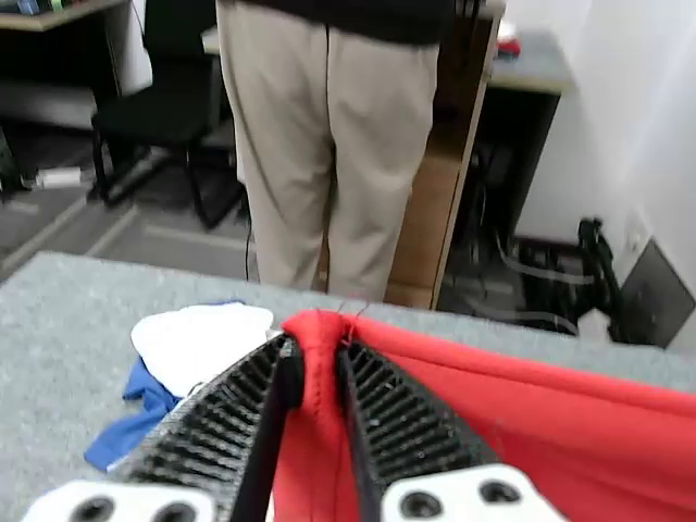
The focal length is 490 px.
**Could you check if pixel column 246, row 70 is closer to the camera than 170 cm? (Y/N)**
Y

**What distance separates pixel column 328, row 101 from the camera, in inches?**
31.2 in or so.

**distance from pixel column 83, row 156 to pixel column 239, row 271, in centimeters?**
approx 129.5 cm

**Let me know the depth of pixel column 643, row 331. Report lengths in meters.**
1.256 m from the camera.

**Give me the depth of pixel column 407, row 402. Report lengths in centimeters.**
The depth is 10.0 cm.

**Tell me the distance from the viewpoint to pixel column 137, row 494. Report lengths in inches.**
2.9 in, roughly.

